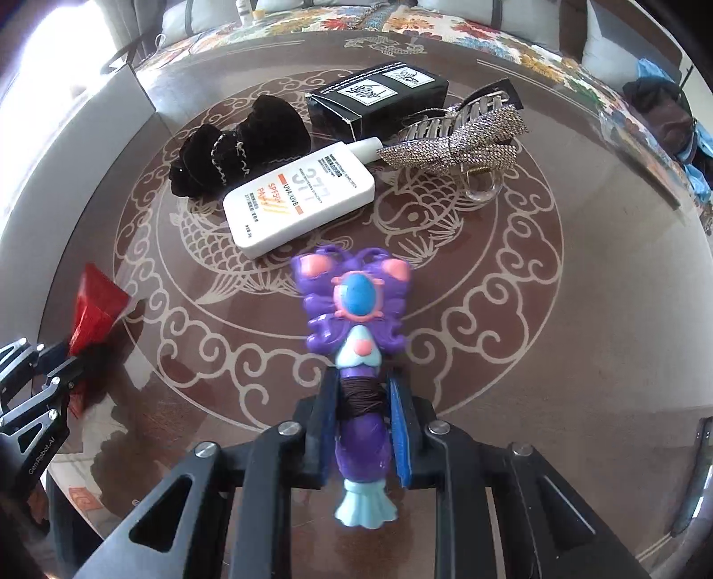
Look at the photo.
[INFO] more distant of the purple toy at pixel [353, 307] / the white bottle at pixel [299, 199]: the white bottle
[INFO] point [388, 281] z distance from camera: 11.9 centimetres
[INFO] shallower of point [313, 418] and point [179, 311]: point [313, 418]
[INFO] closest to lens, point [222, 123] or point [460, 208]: point [460, 208]
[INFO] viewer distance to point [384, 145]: 15.0 centimetres
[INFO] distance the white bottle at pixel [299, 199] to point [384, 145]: 6.4 centimetres
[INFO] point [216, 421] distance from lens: 12.4 centimetres
